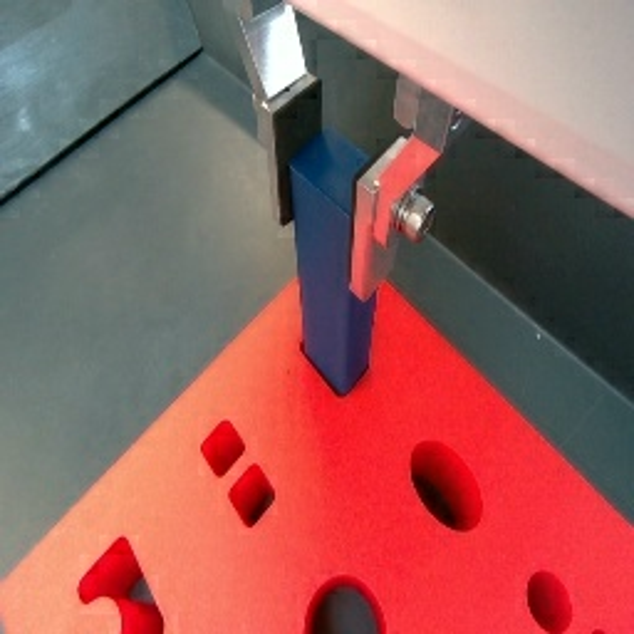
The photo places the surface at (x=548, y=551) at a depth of 17 cm.
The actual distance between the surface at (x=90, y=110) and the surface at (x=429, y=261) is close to 35 cm.
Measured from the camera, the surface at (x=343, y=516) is 18 cm away.
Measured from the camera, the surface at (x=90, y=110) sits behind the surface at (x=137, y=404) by 12 cm.
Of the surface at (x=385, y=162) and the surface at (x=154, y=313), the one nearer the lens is the surface at (x=385, y=162).
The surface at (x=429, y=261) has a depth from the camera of 30 cm.
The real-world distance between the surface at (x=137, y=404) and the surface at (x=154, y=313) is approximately 6 cm.
